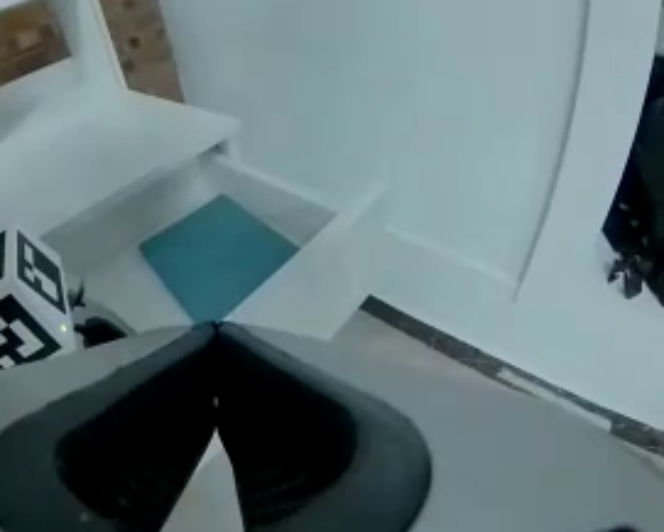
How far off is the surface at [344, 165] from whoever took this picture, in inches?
Approximately 34.5 inches.

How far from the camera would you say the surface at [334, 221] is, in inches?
It's 14.8 inches away.

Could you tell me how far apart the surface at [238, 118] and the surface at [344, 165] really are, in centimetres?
It's about 35.7 centimetres.

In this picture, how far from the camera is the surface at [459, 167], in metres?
The surface at [459, 167] sits about 0.708 metres away.

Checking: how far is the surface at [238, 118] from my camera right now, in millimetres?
Maybe 978 millimetres.

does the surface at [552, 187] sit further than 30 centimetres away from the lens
Yes

